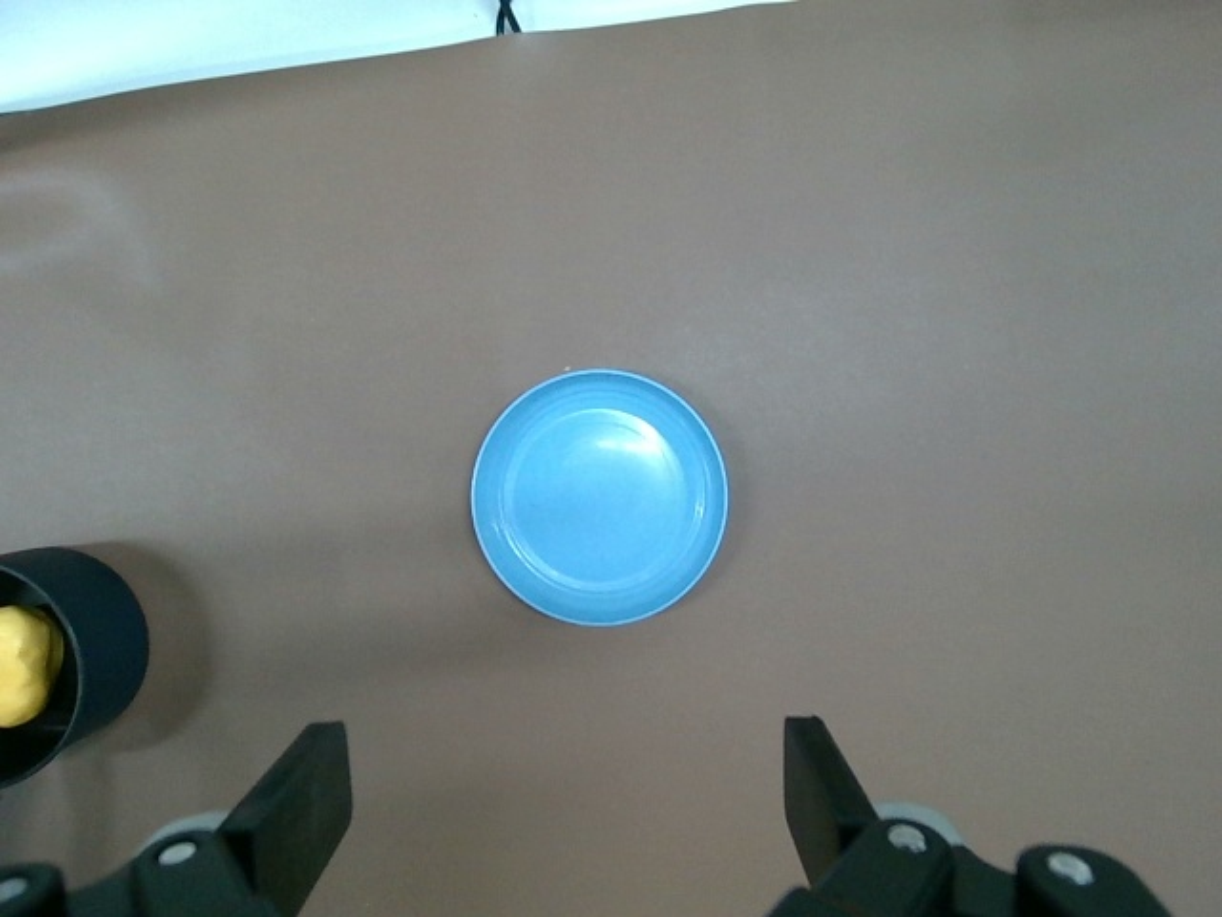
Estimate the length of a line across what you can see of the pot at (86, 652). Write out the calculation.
Physical span ≈ 14.9 cm
Opposite edges: (74, 549), (74, 744)
Span in the image = 744 − 549 = 195 px
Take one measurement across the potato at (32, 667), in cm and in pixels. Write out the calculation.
Physical span ≈ 8.2 cm
Opposite edges: (32, 610), (32, 719)
Span in the image = 719 − 610 = 109 px
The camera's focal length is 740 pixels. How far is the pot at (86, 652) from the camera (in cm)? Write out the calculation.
Depth = focal length × physical span / span in the image = 740 × 14.9 / 195 = 56.5 cm
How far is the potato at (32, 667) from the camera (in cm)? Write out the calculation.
Depth = focal length × physical span / span in the image = 740 × 8.2 / 109 = 55.7 cm
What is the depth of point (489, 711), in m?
0.603
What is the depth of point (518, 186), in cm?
58.1
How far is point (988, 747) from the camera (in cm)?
59.1
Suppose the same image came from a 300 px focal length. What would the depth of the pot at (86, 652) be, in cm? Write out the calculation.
Depth = focal length × physical span / span in the image = 300 × 14.9 / 195 = 22.9 cm
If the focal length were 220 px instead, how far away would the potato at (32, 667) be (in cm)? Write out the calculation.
Depth = focal length × physical span / span in the image = 220 × 8.2 / 109 = 16.6 cm
